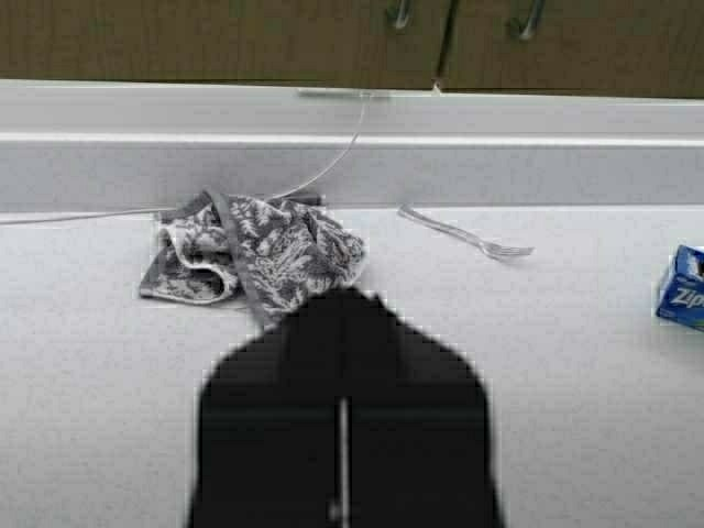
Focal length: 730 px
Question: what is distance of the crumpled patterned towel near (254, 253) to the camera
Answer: Looks like 77.7 cm.

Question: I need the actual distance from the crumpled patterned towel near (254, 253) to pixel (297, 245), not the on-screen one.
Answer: ~4.6 cm

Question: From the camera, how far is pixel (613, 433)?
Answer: I'd estimate 67.5 cm.

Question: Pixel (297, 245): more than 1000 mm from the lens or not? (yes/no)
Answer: No

